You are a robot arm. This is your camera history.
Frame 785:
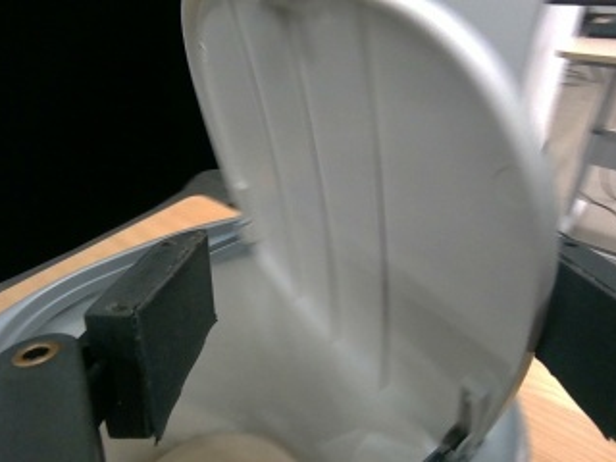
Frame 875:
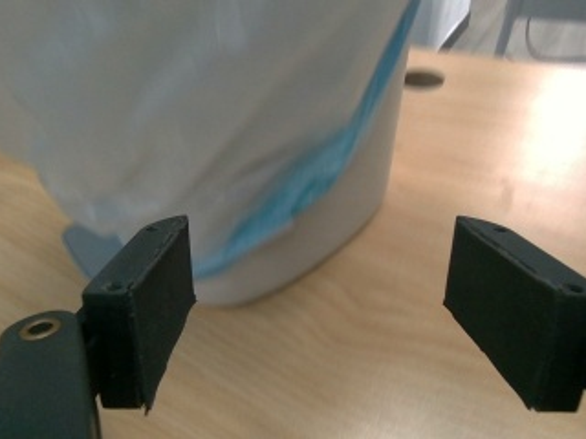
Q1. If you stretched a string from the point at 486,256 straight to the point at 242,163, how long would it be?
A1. Roughly 0.3 feet

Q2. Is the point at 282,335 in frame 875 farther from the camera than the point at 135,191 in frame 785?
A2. No

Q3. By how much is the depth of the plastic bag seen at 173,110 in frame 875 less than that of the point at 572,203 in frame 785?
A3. 5.0 feet

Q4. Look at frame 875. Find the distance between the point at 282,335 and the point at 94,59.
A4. Roughly 0.5 feet

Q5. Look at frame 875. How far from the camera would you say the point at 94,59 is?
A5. Roughly 0.4 feet

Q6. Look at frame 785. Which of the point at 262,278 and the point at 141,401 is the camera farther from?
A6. The point at 262,278

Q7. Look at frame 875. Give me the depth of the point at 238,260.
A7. Roughly 0.6 feet

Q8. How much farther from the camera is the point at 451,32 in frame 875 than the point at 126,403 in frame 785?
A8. 6.3 feet

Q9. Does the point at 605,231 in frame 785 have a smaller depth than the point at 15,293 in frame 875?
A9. No

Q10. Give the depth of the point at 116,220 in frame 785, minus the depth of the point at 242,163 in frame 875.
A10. 4.3 feet

